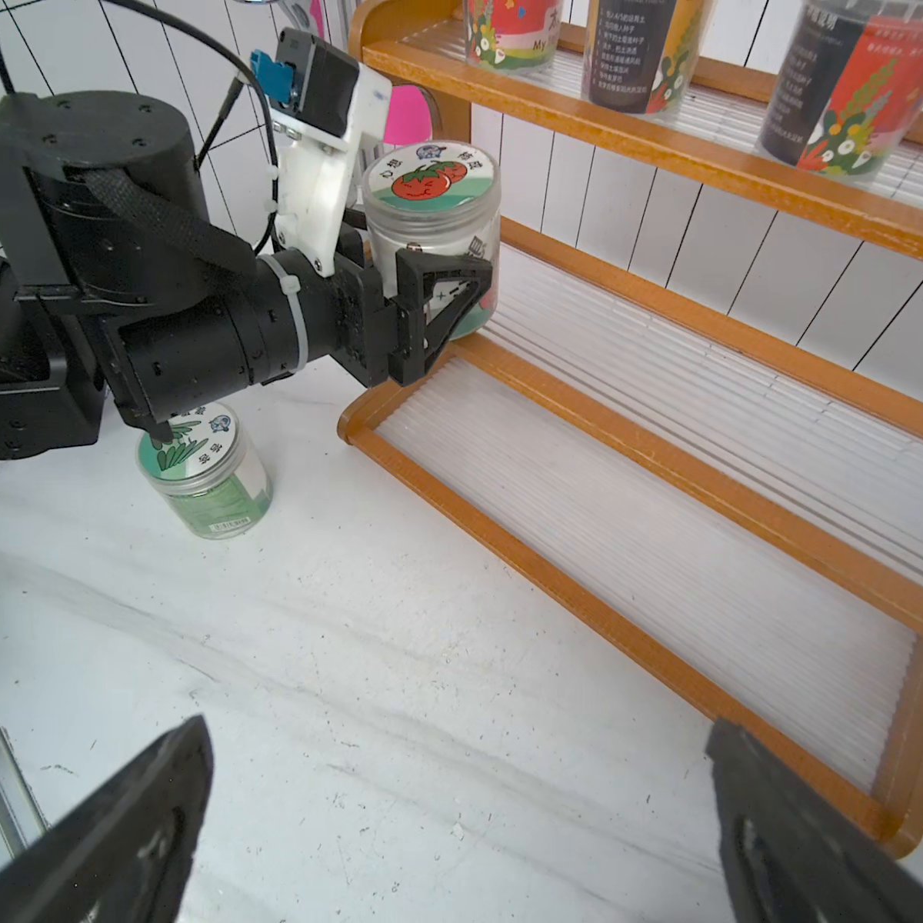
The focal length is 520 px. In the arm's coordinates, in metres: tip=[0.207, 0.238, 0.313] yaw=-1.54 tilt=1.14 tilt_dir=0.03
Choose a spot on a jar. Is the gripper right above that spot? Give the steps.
Jar: pixel (869, 55)
Spot straight below the gripper: (461, 863)
Gap right in the picture ≈ 0.150 m
Gap up in the picture ≈ 0.206 m
Picture right, in the arm's axes = (cos(yaw), sin(yaw)) = (cos(-1.54), sin(-1.54)) = (0.031, -1.000)
Picture up, in the arm's axes = (-sin(yaw), cos(yaw)) = (1.000, 0.031)
Move = gap right × picture right + gap up × picture up = 0.150 × (0.031, -1.000) + 0.206 × (1.000, 0.031) = (0.211, -0.144) m
Target = tip + move = (0.207, 0.238) + (0.211, -0.144) = (0.418, 0.094) m
Distance to move = √(0.211² + (-0.144)²) = 0.255 m
Lined up (within 0.02 m)? 0.255 ≥ 0.02, so no
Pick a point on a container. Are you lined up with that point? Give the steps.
Container: pixel (208, 472)
Spot straight below the gripper: (461, 863)
Gap right in the picture ≈ -0.195 m
Gap up in the picture ≈ 0.223 m
Picture right, in the arm's axes = (cos(yaw), sin(yaw)) = (cos(-1.54), sin(-1.54)) = (0.031, -1.000)
Picture up, in the arm's axes = (-sin(yaw), cos(yaw)) = (1.000, 0.031)
Move = gap right × picture right + gap up × picture up = -0.195 × (0.031, -1.000) + 0.223 × (1.000, 0.031) = (0.217, 0.202) m
Target = tip + move = (0.207, 0.238) + (0.217, 0.202) = (0.424, 0.440) m
Distance to move = √(0.217² + 0.202²) = 0.296 m
Lined up (within 0.02 m)? 0.296 ≥ 0.02, so no
